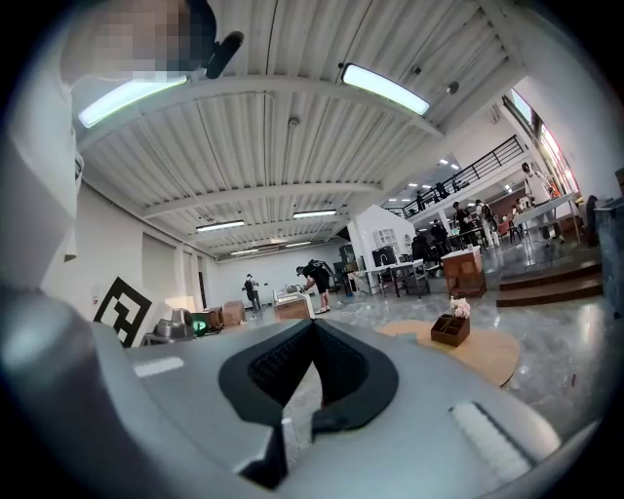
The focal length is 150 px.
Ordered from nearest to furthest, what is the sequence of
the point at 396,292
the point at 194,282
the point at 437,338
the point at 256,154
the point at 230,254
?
the point at 437,338
the point at 256,154
the point at 396,292
the point at 194,282
the point at 230,254

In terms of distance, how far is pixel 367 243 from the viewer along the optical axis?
451.9cm

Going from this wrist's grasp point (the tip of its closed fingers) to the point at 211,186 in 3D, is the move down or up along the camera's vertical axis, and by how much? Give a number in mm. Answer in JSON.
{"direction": "up", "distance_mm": 1122}

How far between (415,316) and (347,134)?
117.21 inches

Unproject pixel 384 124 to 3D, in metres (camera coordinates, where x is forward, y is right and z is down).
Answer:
(1.657, 1.037, -1.808)

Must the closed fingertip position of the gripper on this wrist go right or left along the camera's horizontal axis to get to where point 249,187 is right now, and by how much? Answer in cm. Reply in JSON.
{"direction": "left", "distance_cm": 123.0}

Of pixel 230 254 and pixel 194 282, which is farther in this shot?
pixel 230 254

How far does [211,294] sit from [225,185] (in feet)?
12.493

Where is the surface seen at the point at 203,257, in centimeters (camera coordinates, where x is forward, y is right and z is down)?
(437.0, -385.0, 38.1)

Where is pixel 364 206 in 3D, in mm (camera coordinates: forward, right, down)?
(4103, 1469, -1200)

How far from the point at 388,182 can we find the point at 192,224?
5011 millimetres

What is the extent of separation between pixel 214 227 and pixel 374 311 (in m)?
3.948

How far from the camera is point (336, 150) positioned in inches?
84.12

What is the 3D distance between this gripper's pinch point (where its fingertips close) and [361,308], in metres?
3.583

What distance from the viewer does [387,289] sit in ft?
12.735

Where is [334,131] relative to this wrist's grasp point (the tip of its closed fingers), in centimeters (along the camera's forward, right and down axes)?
(163.5, 29.9, -168.9)

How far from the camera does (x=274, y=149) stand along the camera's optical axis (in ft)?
6.133

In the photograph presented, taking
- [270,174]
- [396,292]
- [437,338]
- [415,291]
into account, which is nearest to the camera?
[437,338]

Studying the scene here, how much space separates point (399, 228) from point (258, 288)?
5.278m

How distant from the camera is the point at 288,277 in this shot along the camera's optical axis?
478.2 cm

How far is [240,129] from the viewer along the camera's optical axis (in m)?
1.385

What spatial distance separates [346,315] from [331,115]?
3.565m

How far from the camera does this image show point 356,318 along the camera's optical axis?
2.676 meters

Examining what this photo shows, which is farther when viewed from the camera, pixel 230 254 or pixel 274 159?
pixel 230 254

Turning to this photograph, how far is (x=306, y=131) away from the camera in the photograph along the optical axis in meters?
1.671

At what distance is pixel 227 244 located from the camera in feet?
15.008

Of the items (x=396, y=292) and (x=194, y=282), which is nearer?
(x=396, y=292)
